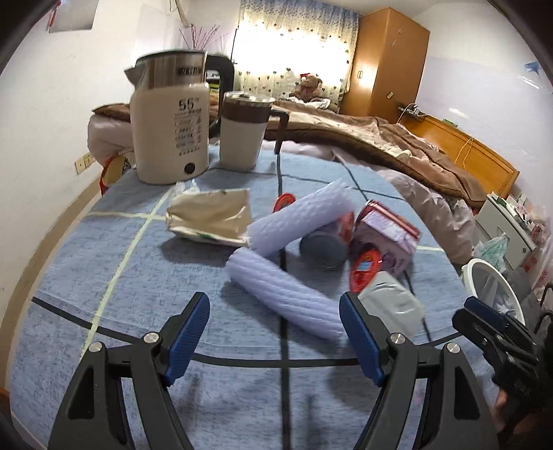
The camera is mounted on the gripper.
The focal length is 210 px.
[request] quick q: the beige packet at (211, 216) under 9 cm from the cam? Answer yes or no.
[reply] no
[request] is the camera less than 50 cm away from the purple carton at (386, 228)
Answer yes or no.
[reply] yes
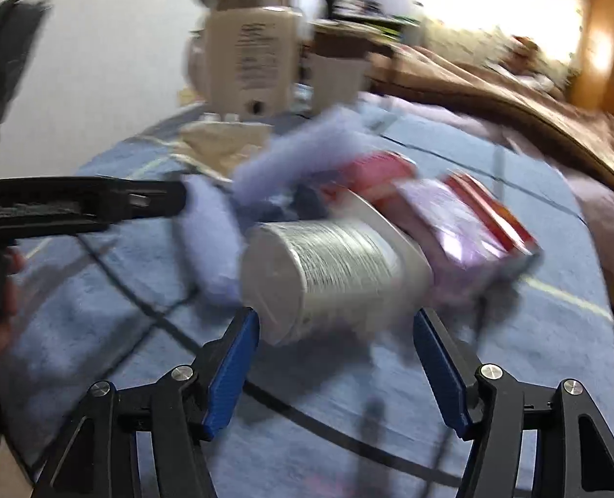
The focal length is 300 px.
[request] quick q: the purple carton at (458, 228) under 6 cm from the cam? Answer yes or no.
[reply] no
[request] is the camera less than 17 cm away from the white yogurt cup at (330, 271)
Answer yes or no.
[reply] yes
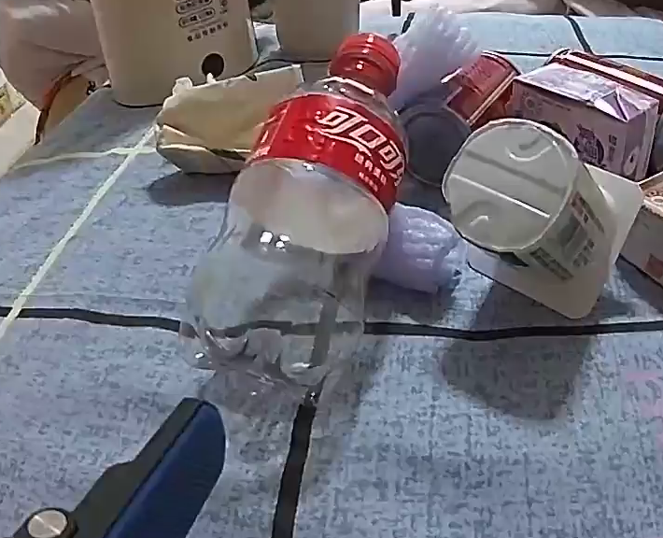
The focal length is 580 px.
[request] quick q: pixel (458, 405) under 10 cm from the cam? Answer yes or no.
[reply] no
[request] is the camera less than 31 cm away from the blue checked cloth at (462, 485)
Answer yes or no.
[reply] yes
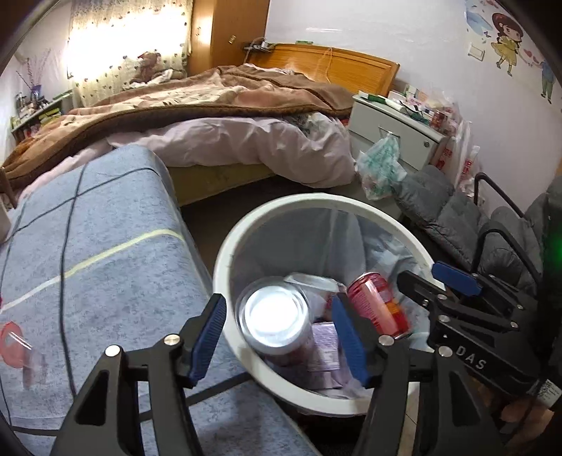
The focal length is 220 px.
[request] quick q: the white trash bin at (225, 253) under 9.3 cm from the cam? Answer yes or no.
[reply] no
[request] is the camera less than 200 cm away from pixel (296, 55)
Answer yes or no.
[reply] yes
